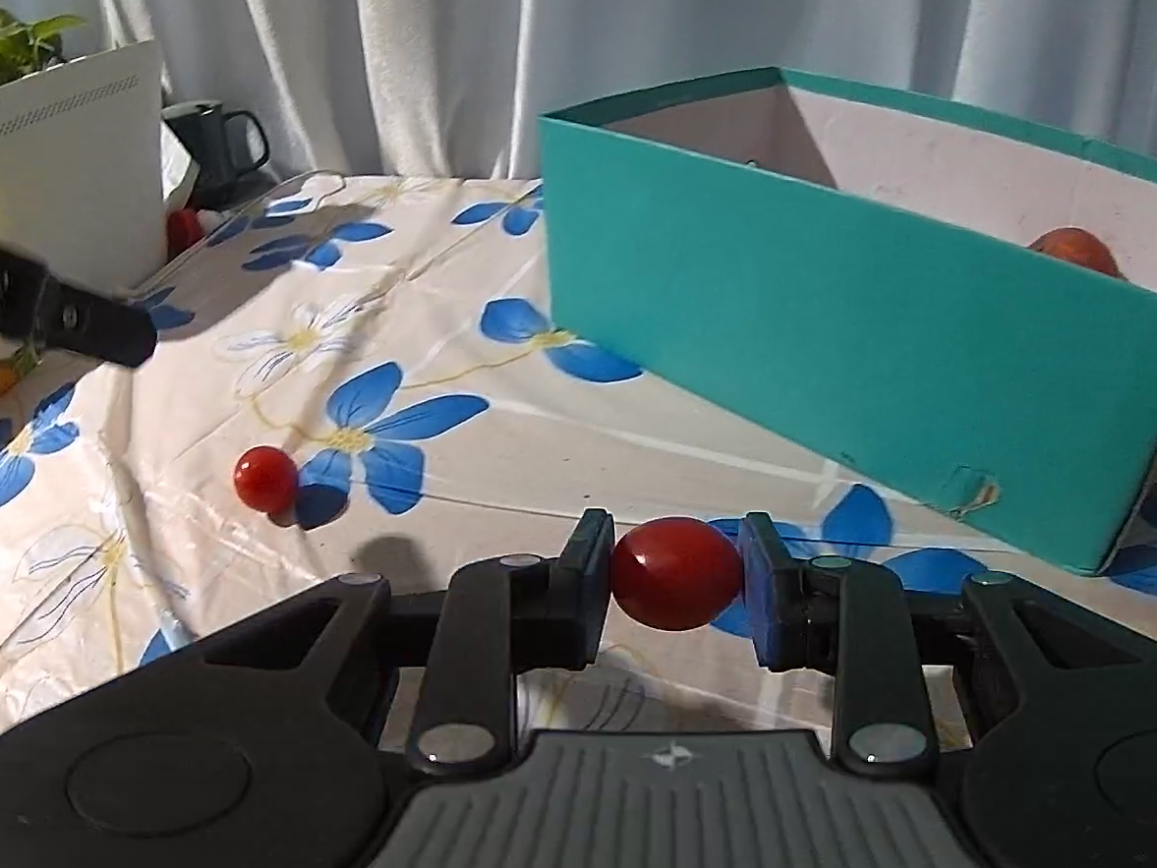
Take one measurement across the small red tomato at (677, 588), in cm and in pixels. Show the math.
Actual span ≈ 2.0 cm
Endpoints: (677, 517), (677, 631)
Span in pixels = 631 - 517 = 114 px
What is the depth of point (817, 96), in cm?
44.2
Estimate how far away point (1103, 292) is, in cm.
18.6
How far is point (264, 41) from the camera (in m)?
0.513
